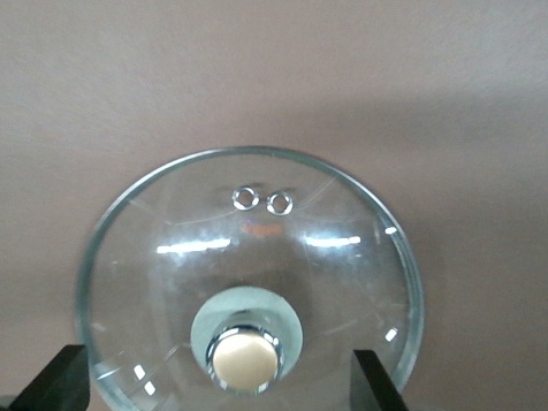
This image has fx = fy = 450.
quick q: the brass knob near (245,358) under 0.36 m from the cam? Write 1 for yes and 0 for no. -> 1
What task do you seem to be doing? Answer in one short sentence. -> I seem to be reaching for the knob of a glass lid, perhaps to pick it up.
Where along the depth axis is the point at (225,54), counting from the camera, in meters? Roughly is fine. Reply in plain English. -> Relative to the camera, the point at (225,54) sits at a depth of 0.27 m.
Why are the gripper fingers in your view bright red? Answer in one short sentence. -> The gripper fingers are black, not bright red.
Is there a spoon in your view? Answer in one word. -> No
